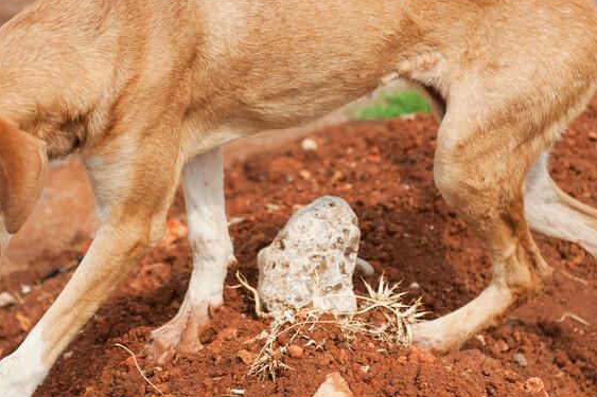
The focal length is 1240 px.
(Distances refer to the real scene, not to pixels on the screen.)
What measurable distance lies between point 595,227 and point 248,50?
180cm

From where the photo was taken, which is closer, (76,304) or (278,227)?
(76,304)

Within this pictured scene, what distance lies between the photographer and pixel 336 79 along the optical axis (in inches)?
202

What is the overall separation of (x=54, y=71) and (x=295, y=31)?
3.32ft

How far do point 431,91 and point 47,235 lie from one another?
10.5 feet

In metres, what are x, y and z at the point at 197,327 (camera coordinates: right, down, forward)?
(-0.42, 0.54, 5.20)

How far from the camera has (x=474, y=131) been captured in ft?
16.4

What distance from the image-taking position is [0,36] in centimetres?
475

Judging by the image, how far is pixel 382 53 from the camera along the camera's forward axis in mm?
5062

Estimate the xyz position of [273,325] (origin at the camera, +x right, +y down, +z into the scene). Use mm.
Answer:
(-103, 507, 4966)

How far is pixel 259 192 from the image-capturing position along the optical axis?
276 inches

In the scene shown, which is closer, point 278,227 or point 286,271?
point 286,271

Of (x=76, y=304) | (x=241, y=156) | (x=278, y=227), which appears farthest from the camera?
(x=241, y=156)

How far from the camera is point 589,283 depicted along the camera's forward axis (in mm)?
6318

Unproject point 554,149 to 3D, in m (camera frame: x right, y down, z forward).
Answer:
(1.40, -0.27, 6.84)

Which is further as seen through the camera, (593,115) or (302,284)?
(593,115)

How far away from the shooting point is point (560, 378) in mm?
5666

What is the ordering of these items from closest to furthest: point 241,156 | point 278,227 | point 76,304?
1. point 76,304
2. point 278,227
3. point 241,156

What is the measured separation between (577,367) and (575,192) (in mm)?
1121

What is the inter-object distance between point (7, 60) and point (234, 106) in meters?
0.97

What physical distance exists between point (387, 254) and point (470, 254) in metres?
0.48

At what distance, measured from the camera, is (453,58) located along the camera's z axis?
5061 mm

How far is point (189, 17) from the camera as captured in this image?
4900mm
